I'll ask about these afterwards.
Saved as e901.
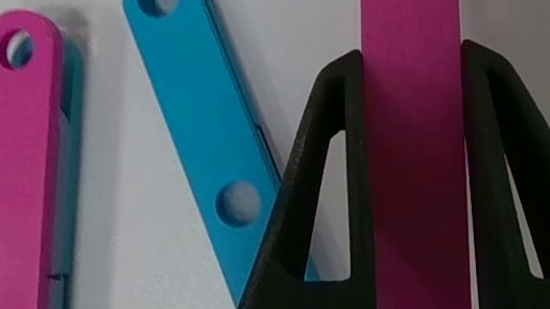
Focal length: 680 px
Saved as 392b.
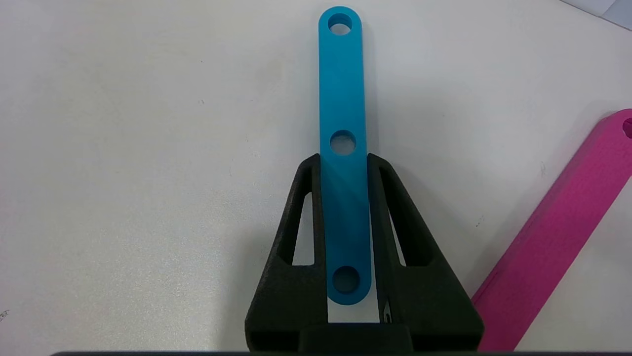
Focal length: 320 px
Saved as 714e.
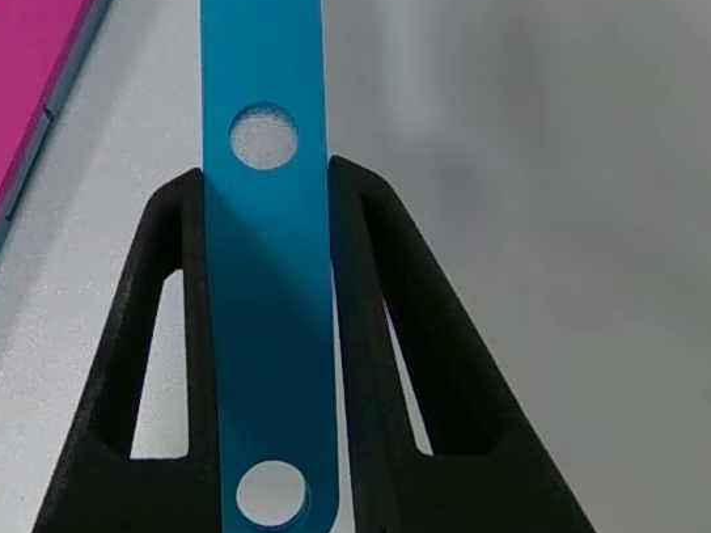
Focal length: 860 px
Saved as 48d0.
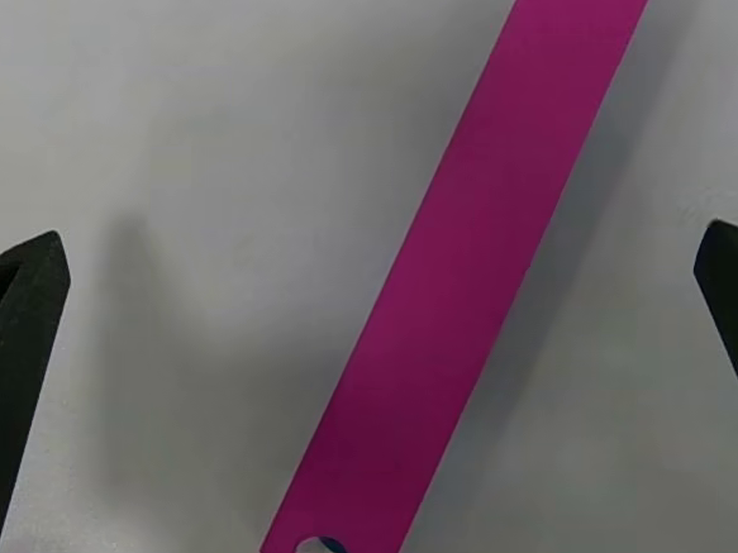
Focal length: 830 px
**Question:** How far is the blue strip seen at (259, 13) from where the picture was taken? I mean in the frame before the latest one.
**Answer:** It's about 5.0 inches away.

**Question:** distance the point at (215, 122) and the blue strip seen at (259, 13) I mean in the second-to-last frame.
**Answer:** I get 0.7 inches.

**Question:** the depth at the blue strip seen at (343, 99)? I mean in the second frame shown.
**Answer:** 4.5 inches, roughly.

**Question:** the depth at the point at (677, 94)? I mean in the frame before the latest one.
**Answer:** About 6.8 inches from the camera.

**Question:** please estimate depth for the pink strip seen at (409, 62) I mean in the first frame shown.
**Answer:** Roughly 4.8 inches.

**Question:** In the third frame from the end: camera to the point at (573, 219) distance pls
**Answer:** Maybe 4.2 inches.

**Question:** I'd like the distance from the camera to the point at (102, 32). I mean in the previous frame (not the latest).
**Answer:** Roughly 6.7 inches from the viewpoint.

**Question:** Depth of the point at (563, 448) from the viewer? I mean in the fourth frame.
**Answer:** 5.5 inches, roughly.

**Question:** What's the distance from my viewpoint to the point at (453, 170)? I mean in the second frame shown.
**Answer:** 4.6 inches, roughly.

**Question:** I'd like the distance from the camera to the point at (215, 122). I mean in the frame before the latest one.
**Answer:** 4.9 inches, roughly.

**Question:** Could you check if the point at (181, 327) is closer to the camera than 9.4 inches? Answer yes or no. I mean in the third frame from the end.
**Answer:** yes

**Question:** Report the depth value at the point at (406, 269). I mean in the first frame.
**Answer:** 4.7 inches from the camera.

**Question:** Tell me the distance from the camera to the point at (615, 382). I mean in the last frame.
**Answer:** I'd say 5.6 inches.

